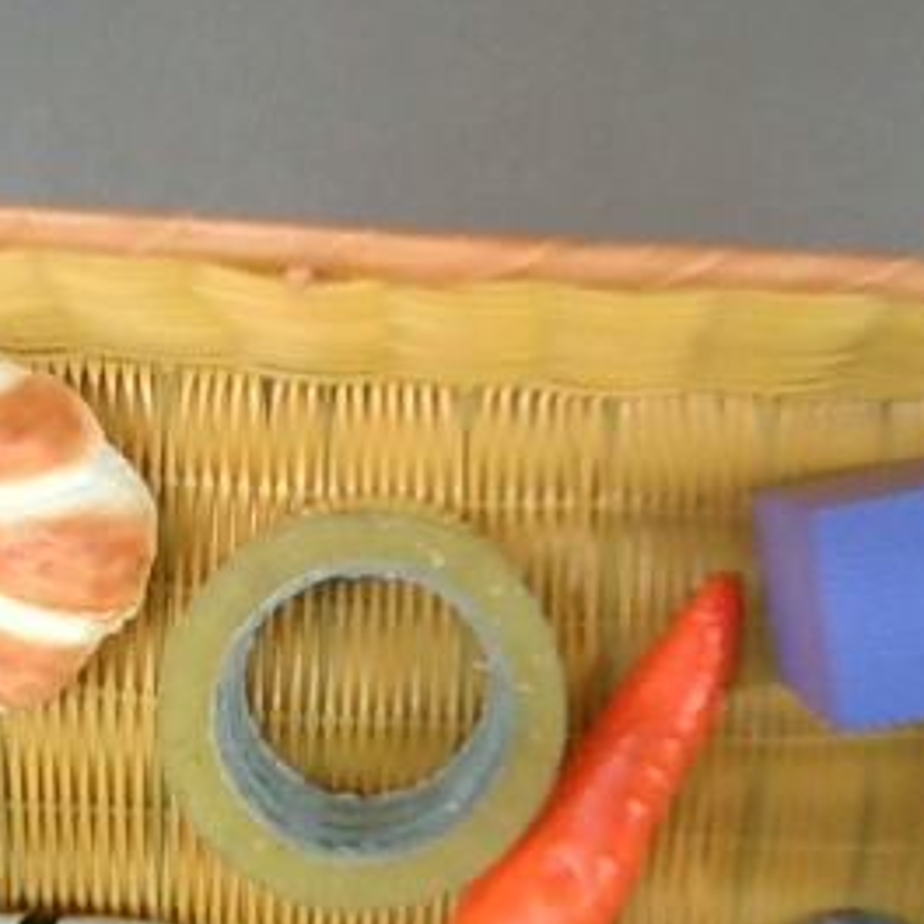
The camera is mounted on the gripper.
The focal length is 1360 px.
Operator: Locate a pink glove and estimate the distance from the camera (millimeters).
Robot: Pink glove not found.
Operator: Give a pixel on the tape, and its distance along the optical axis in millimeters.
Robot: [201, 722], 369 mm
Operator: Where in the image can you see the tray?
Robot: [400, 253]
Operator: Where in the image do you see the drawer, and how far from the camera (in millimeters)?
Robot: No drawer visible.
